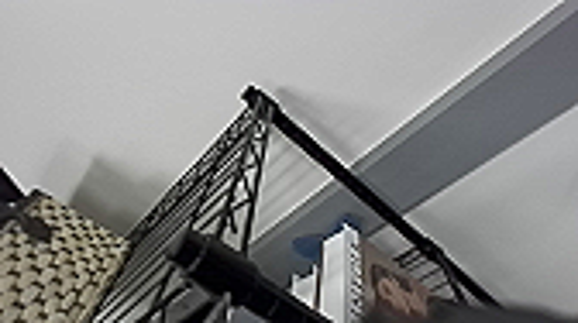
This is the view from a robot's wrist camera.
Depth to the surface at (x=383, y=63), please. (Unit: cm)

approximately 44.5 centimetres

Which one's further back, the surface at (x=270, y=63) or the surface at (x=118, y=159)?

the surface at (x=118, y=159)

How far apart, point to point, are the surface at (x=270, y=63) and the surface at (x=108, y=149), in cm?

approximately 35.5 centimetres

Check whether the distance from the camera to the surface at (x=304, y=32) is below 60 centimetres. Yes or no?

yes

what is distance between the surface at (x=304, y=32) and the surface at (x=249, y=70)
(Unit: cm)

approximately 10.0 centimetres

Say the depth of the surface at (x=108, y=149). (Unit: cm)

approximately 57.2 centimetres

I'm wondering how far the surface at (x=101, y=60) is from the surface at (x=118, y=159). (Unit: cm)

approximately 19.1 centimetres

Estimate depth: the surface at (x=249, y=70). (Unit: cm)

approximately 46.8 centimetres

